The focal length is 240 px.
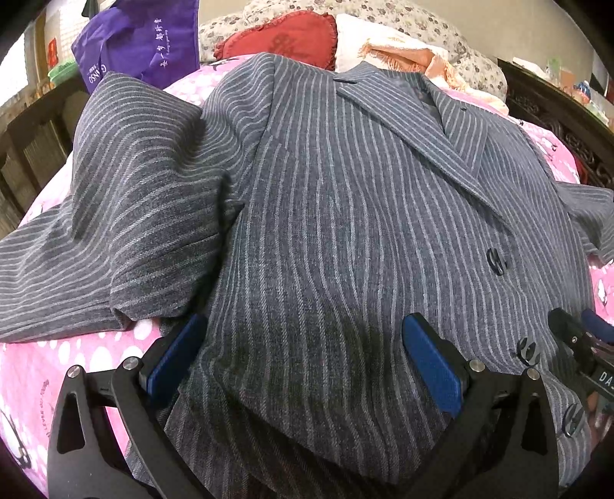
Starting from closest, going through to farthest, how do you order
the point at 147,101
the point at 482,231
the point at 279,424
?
the point at 279,424 → the point at 147,101 → the point at 482,231

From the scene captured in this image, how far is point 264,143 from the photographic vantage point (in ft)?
0.512

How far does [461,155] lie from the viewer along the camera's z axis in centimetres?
16.9

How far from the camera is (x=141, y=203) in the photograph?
0.090 metres

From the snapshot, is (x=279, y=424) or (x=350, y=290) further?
(x=350, y=290)

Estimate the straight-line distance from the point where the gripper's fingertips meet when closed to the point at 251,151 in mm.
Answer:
112

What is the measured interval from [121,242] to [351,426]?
0.127 meters

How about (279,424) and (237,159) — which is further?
(237,159)

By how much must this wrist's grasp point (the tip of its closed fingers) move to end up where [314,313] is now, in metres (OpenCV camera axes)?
(0.005, -0.009, -0.034)

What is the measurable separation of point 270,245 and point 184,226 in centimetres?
4.3

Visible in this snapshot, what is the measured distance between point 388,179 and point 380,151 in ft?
0.097

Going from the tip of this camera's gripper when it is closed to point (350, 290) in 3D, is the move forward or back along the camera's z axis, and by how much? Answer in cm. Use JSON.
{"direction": "back", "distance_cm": 2.4}

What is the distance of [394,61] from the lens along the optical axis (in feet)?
1.583

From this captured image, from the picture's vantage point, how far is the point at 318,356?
8.8 cm

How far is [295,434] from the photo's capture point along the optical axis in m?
0.068

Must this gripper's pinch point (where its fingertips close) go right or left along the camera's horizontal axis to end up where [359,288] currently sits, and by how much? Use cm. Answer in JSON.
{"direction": "right", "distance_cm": 2.7}

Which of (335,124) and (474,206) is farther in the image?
(335,124)

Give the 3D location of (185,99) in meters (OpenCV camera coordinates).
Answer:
(-0.137, -0.176, 0.211)

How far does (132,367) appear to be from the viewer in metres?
0.060

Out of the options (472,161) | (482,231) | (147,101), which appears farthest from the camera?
(472,161)

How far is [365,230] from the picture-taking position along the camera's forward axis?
128 millimetres

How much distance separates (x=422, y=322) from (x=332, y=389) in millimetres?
49

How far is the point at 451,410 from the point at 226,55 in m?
0.897

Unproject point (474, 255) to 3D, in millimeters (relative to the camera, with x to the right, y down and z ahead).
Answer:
(111, 3, 124)

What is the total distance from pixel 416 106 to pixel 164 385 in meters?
0.267

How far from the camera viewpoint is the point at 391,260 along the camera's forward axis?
0.395ft

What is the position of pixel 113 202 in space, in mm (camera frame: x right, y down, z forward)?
(-104, -26, 98)
